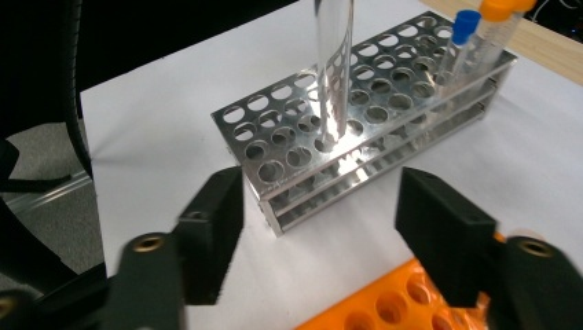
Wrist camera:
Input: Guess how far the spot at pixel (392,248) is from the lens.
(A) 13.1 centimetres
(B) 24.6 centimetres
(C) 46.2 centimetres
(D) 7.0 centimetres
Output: B
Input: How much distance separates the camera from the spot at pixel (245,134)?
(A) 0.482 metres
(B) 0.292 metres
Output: B
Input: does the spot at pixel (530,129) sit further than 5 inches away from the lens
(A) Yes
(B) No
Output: A
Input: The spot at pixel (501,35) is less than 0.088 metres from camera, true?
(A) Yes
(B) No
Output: B
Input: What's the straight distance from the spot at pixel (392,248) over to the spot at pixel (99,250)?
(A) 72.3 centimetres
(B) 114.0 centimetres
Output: B
